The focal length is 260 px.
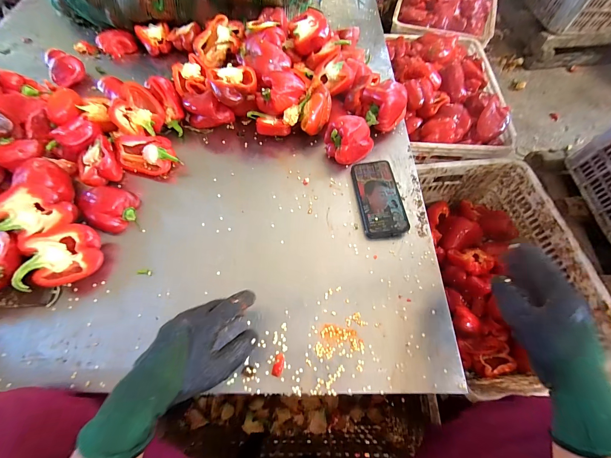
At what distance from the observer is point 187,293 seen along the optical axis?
42.9 cm

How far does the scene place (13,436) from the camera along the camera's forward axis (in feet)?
0.96

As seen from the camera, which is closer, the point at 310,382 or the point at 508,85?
the point at 310,382

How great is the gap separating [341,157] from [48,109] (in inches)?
23.33

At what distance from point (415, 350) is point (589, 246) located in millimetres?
770

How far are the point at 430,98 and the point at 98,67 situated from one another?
35.57 inches

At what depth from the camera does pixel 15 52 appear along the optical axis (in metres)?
0.74

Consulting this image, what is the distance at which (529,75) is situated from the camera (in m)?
1.28

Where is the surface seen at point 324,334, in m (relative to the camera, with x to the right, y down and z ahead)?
(0.029, 0.161, 0.401)

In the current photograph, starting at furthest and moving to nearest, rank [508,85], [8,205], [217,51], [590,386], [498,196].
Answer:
[508,85], [498,196], [217,51], [8,205], [590,386]

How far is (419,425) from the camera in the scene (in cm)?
44.9

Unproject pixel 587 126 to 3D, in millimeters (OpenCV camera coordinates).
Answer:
(1178, -430, 1103)

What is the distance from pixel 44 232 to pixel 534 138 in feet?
5.14

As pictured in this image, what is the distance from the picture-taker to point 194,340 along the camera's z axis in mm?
277

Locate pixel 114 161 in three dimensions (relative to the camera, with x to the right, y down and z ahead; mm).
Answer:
(-360, -126, 498)

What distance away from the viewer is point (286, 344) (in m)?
0.40

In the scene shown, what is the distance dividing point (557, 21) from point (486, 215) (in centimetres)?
111.6

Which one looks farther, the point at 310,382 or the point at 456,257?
the point at 456,257

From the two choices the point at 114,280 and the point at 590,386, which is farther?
the point at 114,280

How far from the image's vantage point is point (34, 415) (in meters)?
0.31

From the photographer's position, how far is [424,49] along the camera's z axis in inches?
33.67

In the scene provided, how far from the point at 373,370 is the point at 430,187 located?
1.794 ft

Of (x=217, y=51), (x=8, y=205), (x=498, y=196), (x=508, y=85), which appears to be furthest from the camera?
(x=508, y=85)
